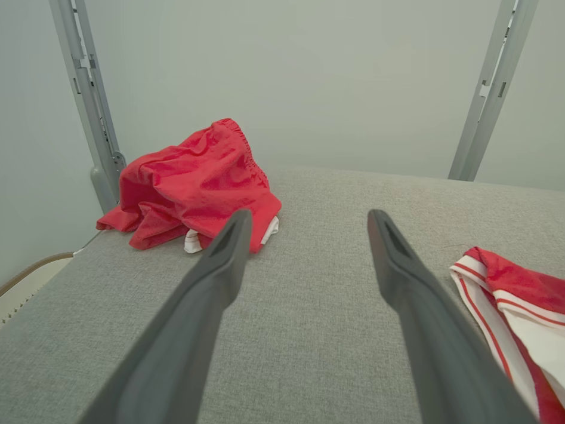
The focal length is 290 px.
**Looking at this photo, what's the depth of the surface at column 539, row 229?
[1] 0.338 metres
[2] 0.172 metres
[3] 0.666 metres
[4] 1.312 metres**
1

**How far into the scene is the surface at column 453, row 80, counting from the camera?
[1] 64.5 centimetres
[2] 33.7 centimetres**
1

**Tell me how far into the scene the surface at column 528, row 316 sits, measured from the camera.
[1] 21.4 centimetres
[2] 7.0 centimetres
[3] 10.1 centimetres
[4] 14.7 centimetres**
1

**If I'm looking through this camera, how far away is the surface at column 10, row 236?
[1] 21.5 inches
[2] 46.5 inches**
1

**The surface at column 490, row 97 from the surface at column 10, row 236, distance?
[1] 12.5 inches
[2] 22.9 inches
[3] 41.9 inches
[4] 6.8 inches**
3

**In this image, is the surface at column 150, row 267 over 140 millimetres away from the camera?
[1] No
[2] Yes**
2

